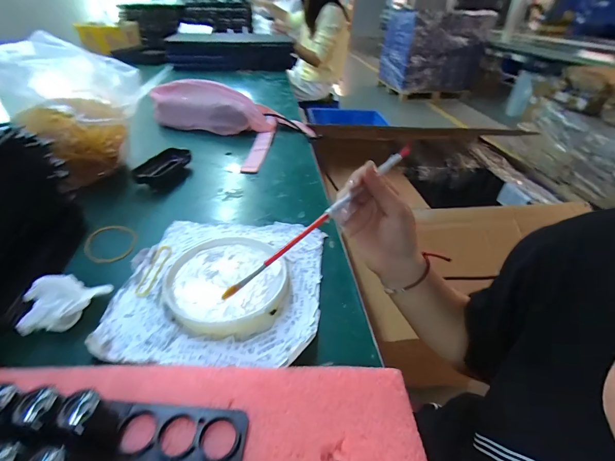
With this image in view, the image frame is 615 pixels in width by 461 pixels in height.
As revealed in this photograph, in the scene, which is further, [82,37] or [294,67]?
[294,67]

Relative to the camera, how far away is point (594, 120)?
1764 mm

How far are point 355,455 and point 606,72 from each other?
244.4cm

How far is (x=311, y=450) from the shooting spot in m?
0.20

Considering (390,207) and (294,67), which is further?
(294,67)

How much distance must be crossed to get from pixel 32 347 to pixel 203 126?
52.2 cm

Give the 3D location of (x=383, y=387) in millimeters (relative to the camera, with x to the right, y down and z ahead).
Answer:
(58, 119, 236)

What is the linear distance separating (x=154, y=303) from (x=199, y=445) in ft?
0.46

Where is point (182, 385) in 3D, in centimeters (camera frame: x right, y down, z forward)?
(-9.3, 11.5, 23.0)

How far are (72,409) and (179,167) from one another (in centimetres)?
40.1

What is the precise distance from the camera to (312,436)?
0.689 feet

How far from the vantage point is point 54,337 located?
27.0cm

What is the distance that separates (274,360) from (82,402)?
0.13 meters

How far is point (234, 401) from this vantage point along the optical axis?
22.6cm

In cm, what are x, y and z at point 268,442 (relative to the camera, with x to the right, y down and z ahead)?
(-2.6, 14.1, 20.7)

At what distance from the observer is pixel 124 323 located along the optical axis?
0.930 feet

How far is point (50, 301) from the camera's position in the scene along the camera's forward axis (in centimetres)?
27.4

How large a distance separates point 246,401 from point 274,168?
398mm

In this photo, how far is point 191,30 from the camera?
1482 millimetres

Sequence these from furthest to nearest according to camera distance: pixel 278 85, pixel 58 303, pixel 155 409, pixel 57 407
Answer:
pixel 278 85, pixel 58 303, pixel 155 409, pixel 57 407

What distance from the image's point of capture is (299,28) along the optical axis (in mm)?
2246

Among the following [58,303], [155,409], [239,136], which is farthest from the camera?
[239,136]

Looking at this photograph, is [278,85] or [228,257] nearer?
[228,257]
